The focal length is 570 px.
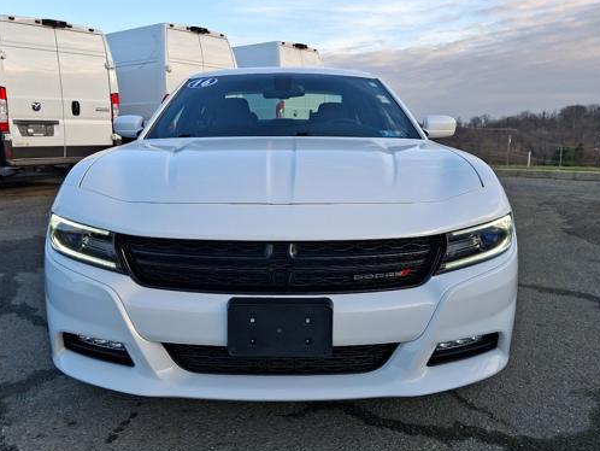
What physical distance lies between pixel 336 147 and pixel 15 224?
5.23m

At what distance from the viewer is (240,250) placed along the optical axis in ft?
6.41

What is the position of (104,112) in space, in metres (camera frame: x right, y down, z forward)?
(-3.30, -1.90, 9.64)

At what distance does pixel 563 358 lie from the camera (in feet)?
9.69

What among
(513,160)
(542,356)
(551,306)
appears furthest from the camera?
(513,160)

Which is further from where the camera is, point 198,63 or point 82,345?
point 198,63

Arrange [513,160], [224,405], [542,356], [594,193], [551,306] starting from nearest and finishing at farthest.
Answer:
[224,405], [542,356], [551,306], [594,193], [513,160]

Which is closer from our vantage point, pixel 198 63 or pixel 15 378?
pixel 15 378

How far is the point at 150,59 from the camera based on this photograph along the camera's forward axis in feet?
34.3

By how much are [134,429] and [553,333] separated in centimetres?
236

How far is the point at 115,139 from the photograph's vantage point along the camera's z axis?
10.1 m

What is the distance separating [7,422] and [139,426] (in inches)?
21.3

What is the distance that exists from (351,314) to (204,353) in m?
0.53

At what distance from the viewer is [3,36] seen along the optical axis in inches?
320

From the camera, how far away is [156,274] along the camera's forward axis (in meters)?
2.01

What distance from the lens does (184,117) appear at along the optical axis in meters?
3.48

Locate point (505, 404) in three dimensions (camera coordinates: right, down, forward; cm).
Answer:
(87, 76, 245)

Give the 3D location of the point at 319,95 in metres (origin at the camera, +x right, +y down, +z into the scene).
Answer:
(0.13, -0.83, 3.70)

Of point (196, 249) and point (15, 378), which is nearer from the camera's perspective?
point (196, 249)

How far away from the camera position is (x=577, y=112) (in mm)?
43733

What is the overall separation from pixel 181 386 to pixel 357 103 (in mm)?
2261

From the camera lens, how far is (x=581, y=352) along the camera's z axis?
303 centimetres

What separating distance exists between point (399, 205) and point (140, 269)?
3.12ft
